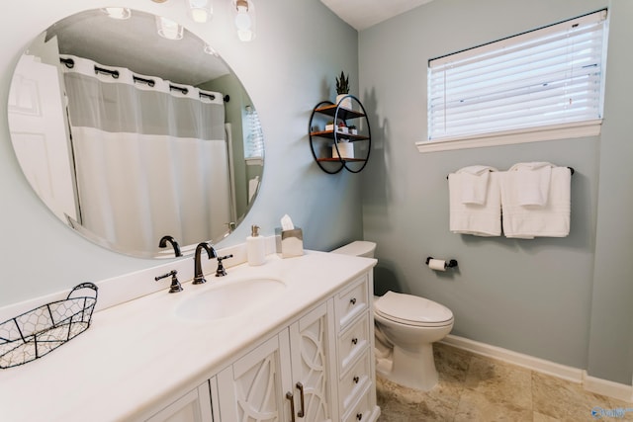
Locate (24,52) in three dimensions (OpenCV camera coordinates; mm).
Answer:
(-811, -439, 771)

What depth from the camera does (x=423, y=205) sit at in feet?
6.79

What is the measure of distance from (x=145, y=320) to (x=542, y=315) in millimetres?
2141

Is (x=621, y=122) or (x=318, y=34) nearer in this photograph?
(x=621, y=122)

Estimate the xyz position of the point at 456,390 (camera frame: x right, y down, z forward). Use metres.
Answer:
(0.82, 1.06, 1.64)

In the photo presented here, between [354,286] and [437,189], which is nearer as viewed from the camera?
[354,286]

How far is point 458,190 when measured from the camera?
184 cm

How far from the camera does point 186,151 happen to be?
1188mm

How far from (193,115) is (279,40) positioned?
0.73 metres

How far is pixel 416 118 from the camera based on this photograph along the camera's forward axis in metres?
2.03

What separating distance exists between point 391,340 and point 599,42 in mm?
2037

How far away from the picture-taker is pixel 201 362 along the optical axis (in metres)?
0.61

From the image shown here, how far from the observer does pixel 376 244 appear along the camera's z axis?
88.3 inches

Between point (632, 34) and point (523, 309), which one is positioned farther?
point (523, 309)

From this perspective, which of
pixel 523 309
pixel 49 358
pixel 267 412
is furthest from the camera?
pixel 523 309

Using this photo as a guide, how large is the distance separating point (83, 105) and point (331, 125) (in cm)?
128

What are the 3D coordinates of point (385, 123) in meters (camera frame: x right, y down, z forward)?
(0.54, -0.69, 2.17)

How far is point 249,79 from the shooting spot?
1416 mm

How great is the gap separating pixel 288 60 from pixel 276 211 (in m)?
0.88

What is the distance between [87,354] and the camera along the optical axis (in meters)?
0.67

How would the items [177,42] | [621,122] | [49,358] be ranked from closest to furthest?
1. [49,358]
2. [177,42]
3. [621,122]

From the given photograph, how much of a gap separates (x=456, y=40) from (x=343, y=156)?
1.08 m

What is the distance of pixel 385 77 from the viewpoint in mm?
2146
